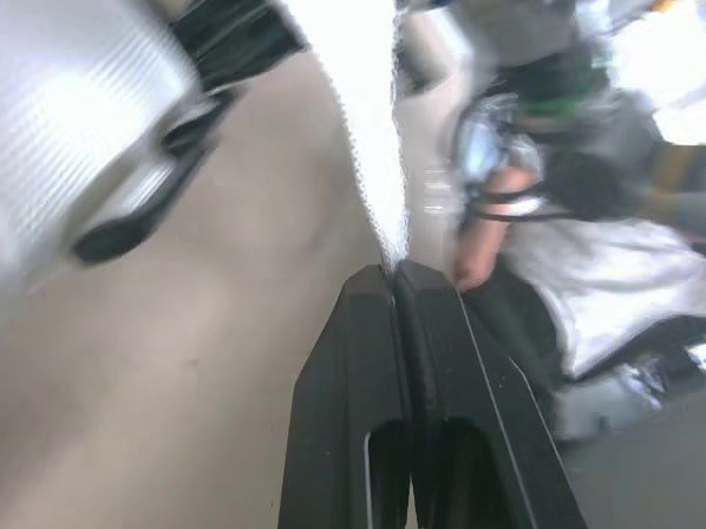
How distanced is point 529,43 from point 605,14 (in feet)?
0.139

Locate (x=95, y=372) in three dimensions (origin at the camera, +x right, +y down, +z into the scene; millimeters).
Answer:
(-69, 29, 125)

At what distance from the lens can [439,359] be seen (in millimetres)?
63

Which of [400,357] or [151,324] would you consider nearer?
[400,357]

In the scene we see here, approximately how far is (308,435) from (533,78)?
267mm

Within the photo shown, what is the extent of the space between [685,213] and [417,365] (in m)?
0.279

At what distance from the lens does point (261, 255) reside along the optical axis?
19.3cm

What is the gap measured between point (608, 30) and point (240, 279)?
9.41 inches

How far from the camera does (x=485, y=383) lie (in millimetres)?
61

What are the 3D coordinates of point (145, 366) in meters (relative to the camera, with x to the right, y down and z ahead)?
(-0.061, 0.030, 0.137)

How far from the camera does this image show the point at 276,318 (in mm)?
184

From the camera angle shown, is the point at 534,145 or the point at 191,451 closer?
the point at 191,451

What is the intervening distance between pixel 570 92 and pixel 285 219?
0.177m

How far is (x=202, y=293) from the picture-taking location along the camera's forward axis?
162 millimetres

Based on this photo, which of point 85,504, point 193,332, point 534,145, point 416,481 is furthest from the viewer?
point 534,145

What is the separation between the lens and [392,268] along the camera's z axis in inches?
3.39

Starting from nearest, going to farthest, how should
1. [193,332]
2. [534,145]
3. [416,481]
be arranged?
[416,481] → [193,332] → [534,145]

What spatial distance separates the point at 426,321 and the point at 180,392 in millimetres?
101

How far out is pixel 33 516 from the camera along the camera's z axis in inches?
4.06

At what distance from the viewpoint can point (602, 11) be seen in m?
0.236

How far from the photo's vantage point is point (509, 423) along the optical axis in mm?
57

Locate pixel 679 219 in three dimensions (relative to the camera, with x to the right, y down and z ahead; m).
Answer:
(0.193, -0.027, 0.274)

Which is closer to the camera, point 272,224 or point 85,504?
point 85,504
